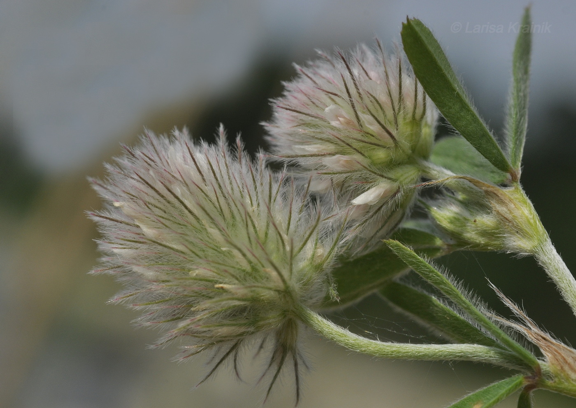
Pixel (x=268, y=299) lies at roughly 0.034 metres from the camera.
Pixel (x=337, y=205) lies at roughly 0.037 metres from the camera.
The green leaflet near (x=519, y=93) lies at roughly 0.040 metres from the camera.
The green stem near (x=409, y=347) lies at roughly 0.033 metres from the camera.
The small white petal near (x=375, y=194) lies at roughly 0.036 metres from the camera.
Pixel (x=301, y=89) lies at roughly 0.039 metres from the camera.
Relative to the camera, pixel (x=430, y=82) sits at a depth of 0.034 metres.
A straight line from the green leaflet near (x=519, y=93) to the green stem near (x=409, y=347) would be 0.019 metres long.
